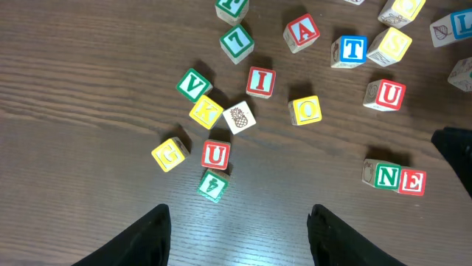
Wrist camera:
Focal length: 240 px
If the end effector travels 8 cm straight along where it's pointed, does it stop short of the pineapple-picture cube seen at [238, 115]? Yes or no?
yes
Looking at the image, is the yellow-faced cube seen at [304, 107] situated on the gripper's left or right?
right
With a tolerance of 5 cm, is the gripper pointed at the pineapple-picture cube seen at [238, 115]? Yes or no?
yes
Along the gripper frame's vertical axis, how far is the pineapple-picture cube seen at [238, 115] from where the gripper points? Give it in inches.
down by 1.3 in
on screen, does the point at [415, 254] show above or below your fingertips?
below
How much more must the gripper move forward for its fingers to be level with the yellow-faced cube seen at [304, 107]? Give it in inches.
7.5 in
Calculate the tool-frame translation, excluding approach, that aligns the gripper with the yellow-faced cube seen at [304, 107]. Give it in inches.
right by 3.0 in, down by 0.9 in
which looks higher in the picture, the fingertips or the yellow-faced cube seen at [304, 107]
the yellow-faced cube seen at [304, 107]
